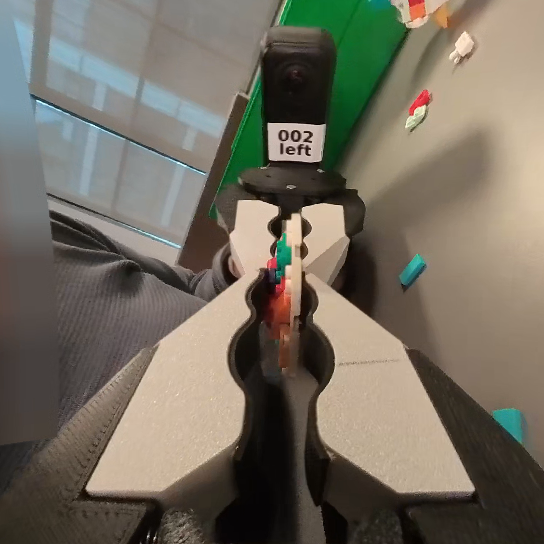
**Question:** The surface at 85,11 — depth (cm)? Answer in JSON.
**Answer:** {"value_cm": 268.9}

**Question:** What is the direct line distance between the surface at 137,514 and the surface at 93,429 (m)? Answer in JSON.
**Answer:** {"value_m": 0.022}

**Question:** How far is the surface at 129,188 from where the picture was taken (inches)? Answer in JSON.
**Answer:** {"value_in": 129.4}

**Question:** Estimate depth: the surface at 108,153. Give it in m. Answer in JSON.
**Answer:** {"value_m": 3.152}

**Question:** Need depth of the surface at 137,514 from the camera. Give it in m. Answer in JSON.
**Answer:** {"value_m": 0.058}

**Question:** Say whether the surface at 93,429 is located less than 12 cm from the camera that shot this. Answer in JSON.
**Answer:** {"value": true}

